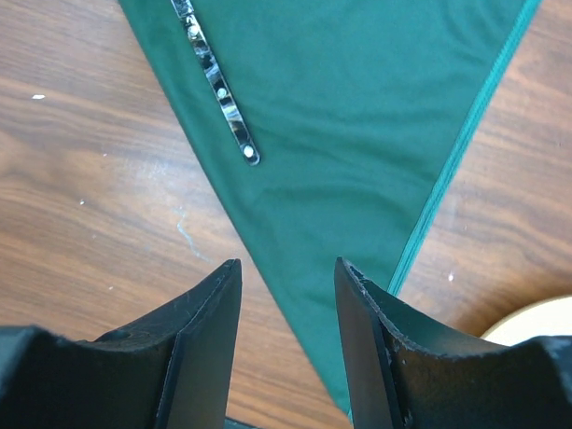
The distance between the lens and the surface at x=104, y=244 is 316 mm.
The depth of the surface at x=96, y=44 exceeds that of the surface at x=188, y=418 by 206 mm.
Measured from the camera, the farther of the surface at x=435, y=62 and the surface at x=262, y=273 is the surface at x=262, y=273.
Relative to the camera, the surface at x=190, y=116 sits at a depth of 284 mm.
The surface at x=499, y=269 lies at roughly 293 mm from the camera.
